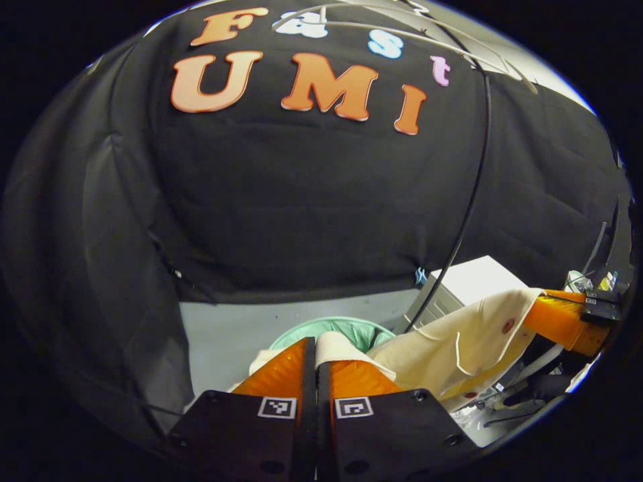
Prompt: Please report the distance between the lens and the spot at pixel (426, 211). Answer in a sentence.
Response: The spot at pixel (426, 211) sits about 93.3 cm away.

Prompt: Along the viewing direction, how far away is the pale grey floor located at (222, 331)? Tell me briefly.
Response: Close to 83.5 cm.

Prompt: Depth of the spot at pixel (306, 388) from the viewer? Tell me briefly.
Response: About 7.7 cm from the camera.

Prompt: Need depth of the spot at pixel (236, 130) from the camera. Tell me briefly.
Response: About 60.3 cm from the camera.

